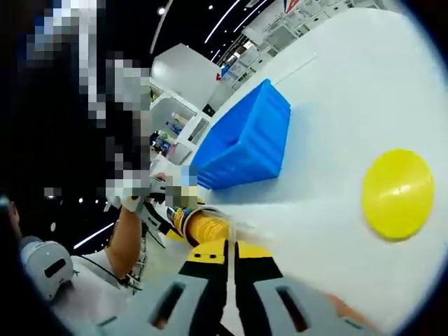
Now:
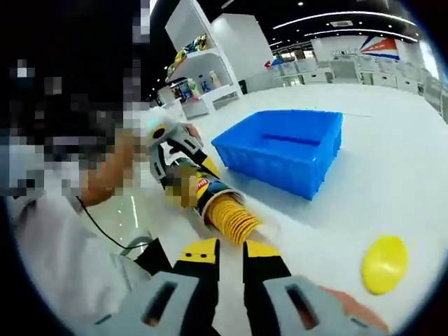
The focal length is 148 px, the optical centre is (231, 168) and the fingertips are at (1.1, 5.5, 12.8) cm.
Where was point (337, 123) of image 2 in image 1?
[262, 92]
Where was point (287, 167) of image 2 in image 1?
[234, 161]
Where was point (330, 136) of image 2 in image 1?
[259, 108]
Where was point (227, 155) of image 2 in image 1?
[205, 178]
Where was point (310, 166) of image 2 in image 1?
[247, 148]
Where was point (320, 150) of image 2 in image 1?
[247, 127]
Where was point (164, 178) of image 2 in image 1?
[160, 226]
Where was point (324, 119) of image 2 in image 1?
[253, 96]
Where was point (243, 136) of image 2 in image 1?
[211, 154]
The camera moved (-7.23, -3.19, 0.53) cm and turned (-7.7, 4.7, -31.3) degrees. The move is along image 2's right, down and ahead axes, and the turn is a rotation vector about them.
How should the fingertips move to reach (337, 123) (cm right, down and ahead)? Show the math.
In image 1: (262, 92)
Lens distortion: too large to triangulate
Estimated depth ≈ 18.2 cm
Right of the camera ≈ 16.8 cm
Down from the camera ≈ -7.2 cm
From the fingertips = (right, down, depth) − fingertips = (16.8, -7.2, 18.2) − (1.1, 5.5, 12.8) = (15.7, -12.7, 5.4) cm
Between the fingers? no
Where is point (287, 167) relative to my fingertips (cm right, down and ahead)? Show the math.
In image 1: (234, 161)
Lens distortion: small
Without the rotation = (234, 161) rotated by (7.7, -4.7, 31.3) degrees = (231, 141)
Shift in x = 231 − 287 = -56 px
Pixels from centre = 231 − 231 = 0 px
Depth = (focal length × move right − pixels from centre × move ahead) ÷ shift = (148 × (-7.23) − 0 × 0.53) ÷ (-56) = (-1070.04 − 0) ÷ (-56) = -1070.04 ÷ (-56) = 19.1 cm
Right of the camera ≈ 7.6 cm
Down from the camera ≈ -0.2 cm
From the fingertips = (right, down, depth) − fingertips = (7.6, -0.2, 19.1) − (1.1, 5.5, 12.8) = (6.5, -5.7, 6.3) cm
Between the fingers? no
